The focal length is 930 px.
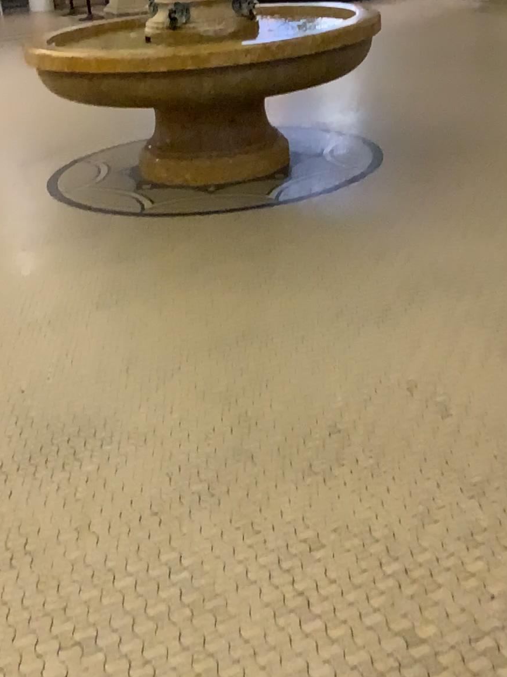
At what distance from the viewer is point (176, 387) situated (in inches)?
116

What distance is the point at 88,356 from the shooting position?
319 centimetres

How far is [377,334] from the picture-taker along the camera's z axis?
3.15 m

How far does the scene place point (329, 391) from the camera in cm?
283

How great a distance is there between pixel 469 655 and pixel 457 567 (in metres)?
0.26

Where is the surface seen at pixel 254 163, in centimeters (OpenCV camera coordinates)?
(1, -89, 474)

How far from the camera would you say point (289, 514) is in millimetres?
2293

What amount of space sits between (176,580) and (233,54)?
3.05 meters

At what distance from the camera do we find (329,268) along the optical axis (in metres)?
3.74

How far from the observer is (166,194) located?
180 inches

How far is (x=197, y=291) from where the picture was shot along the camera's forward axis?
3638 millimetres

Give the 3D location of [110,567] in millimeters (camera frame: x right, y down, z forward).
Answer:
(-329, 524, 2158)

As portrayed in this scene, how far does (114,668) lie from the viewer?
1.86 metres

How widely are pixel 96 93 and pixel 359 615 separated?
3.22m

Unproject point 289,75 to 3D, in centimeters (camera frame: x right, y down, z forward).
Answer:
(18, -131, 460)

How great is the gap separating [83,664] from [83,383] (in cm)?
126

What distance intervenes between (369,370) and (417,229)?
4.37ft
